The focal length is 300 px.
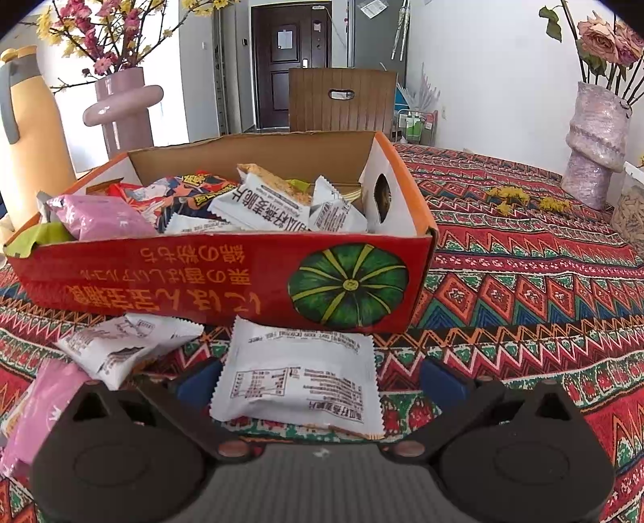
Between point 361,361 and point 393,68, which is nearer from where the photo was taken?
point 361,361

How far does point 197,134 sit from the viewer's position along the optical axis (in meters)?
2.43

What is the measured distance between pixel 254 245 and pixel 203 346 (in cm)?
7.5

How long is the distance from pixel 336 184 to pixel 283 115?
4468 mm

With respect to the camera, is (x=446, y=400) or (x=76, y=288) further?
(x=76, y=288)

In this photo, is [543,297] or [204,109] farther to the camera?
[204,109]

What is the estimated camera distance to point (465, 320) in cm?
18.0

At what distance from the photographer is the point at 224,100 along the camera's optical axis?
2.89 m

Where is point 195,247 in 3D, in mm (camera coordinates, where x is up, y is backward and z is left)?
(20, -129, 59)

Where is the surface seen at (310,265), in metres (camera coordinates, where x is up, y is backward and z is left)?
(0.011, -0.136, 0.005)

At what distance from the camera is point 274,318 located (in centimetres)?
16.4

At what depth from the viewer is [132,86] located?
31.5 cm

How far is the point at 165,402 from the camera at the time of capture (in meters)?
0.07

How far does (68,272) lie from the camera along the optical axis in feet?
0.48

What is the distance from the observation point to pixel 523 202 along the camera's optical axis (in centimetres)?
32.7

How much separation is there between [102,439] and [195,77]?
3160 millimetres

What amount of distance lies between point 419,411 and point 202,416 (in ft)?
0.35
